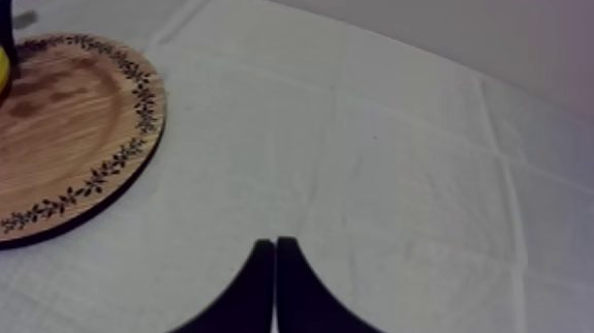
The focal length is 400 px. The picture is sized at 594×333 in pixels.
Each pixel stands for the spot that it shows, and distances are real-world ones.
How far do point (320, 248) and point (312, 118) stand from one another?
160 millimetres

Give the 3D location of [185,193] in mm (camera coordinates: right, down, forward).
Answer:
(-91, 23, 321)

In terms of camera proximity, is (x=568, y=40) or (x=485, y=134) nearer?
(x=485, y=134)

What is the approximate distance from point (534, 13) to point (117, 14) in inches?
25.40

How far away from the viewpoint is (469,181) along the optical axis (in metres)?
0.41

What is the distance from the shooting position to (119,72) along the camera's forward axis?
1.295ft

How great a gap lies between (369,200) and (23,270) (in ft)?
0.98

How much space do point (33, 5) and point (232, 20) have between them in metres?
0.32

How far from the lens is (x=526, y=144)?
500mm

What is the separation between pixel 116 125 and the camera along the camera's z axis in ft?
1.12

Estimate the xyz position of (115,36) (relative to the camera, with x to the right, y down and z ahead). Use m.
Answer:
(-0.232, -0.165, 0.456)

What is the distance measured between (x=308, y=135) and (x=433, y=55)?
32.9 centimetres

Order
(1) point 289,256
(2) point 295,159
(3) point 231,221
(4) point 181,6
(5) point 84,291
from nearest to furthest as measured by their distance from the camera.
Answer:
(1) point 289,256 < (5) point 84,291 < (3) point 231,221 < (2) point 295,159 < (4) point 181,6

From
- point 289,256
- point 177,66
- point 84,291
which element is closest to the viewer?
point 289,256

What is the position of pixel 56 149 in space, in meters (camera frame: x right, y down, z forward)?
(-0.215, -0.015, 0.313)

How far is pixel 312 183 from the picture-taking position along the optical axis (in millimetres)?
362

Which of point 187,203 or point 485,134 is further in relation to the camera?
point 485,134

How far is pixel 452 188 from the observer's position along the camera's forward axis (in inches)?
15.82

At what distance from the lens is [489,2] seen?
0.55 m

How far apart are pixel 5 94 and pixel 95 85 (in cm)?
10.7

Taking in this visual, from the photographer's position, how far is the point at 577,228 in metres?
0.40

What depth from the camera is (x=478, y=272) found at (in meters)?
0.33

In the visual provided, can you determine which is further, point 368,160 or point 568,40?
point 568,40
